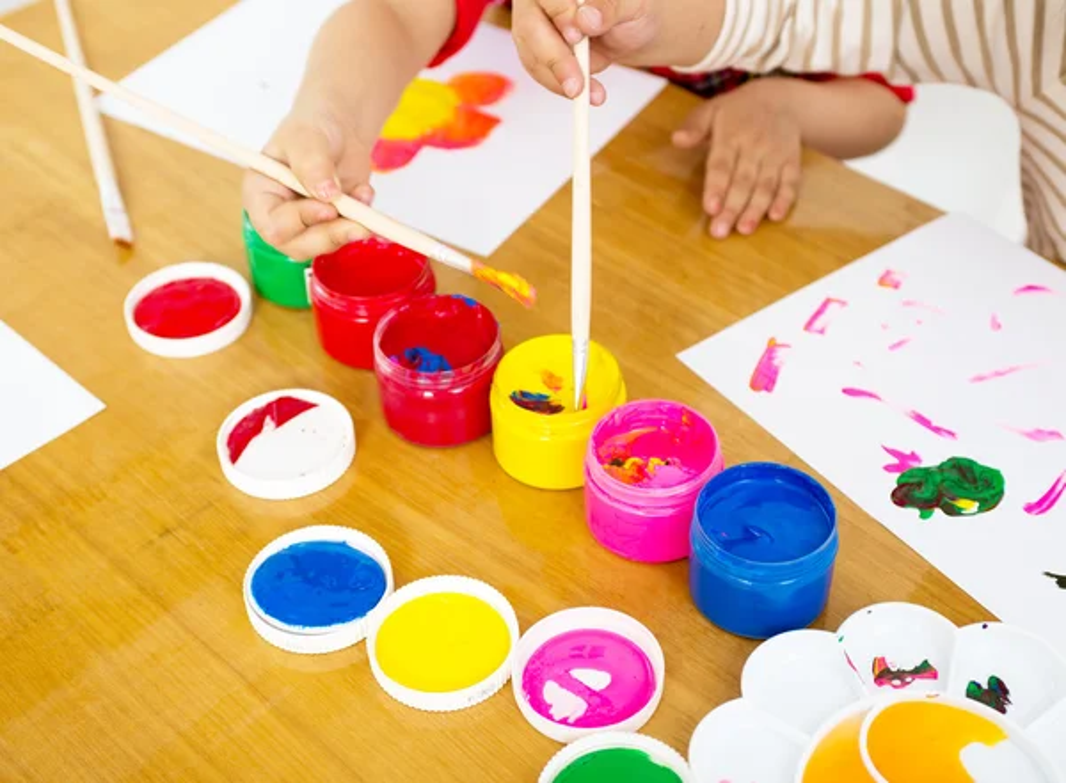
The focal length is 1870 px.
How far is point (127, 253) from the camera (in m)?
0.81
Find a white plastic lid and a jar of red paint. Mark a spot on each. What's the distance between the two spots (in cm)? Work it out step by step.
White plastic lid: at (585, 673), depth ≈ 63.9 cm
Jar of red paint: at (445, 387), depth ≈ 70.1 cm
Gap across the image ≈ 11.1 cm
Depth gap = 70.1 − 63.9 = 6.2 cm
Straight-line distance = √(gap across the image² + depth gap²) = √(11.1² + 6.2²) = 12.7 cm
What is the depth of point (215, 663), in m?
0.64
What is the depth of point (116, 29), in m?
0.95
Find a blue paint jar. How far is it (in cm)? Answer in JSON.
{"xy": [763, 549], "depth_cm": 64.5}
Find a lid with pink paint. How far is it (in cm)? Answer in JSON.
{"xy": [588, 673], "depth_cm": 63.9}
